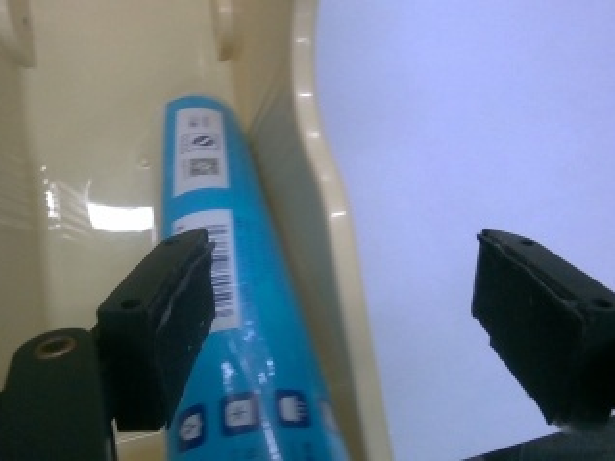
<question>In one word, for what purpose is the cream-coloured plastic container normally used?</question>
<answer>Storage</answer>
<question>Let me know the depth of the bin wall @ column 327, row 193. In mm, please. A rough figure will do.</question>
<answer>161 mm</answer>
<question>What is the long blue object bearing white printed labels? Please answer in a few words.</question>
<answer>A blue printed package</answer>
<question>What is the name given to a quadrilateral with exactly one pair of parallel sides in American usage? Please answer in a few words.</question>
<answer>A trapezoid</answer>
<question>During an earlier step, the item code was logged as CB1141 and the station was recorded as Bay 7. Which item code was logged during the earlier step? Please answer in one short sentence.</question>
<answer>The item code logged was CB1141.</answer>
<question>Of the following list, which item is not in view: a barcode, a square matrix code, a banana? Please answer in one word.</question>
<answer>Banana</answer>
